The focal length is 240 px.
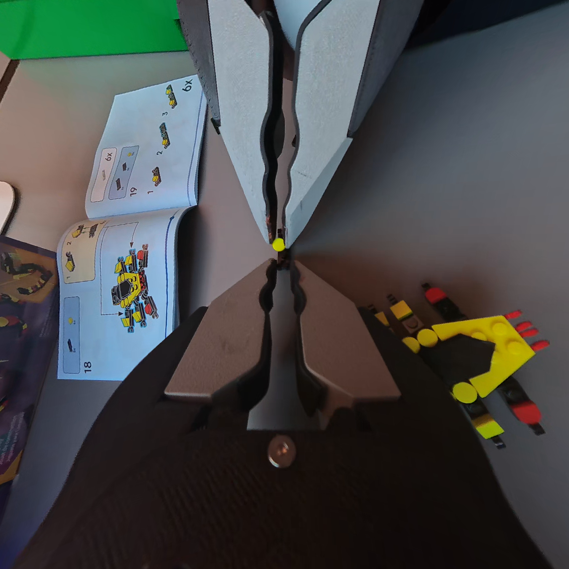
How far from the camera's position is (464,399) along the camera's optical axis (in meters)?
0.097

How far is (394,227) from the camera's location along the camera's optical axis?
147 mm

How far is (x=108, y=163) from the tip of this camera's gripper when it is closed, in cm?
18.8

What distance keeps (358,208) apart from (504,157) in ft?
0.288

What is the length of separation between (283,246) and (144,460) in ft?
0.379

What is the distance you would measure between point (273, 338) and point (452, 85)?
0.205 meters

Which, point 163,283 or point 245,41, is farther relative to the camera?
point 163,283

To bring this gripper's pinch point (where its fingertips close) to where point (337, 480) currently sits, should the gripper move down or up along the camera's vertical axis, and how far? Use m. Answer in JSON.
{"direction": "down", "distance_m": 0.053}

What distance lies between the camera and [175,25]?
0.672ft

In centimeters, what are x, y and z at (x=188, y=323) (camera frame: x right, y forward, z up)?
(-3.5, 8.7, -1.4)

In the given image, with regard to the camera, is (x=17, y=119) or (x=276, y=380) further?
(x=17, y=119)

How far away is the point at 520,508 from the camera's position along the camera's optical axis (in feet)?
0.346

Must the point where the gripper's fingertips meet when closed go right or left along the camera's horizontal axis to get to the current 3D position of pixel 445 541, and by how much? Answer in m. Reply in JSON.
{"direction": "right", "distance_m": 0.027}

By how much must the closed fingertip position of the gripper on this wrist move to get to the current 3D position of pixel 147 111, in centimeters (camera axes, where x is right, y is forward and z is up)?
(-12.5, 6.6, 14.3)

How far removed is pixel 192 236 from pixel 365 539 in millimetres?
179

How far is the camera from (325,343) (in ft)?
0.260

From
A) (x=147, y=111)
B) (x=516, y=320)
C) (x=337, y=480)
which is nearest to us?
(x=337, y=480)

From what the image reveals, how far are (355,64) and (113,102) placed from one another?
259mm

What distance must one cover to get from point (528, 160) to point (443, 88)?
0.073m

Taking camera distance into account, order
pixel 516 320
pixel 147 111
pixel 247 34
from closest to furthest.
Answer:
1. pixel 247 34
2. pixel 516 320
3. pixel 147 111

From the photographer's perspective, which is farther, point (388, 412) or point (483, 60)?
point (483, 60)

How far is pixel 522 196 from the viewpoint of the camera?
5.30 inches

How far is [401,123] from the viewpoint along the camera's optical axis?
0.529 ft

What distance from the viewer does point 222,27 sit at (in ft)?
0.306

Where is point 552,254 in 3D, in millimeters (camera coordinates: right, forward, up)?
(140, 125, 16)

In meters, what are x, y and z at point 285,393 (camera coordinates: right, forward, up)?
(0.001, 0.138, -0.063)

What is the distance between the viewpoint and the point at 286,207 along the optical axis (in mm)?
122
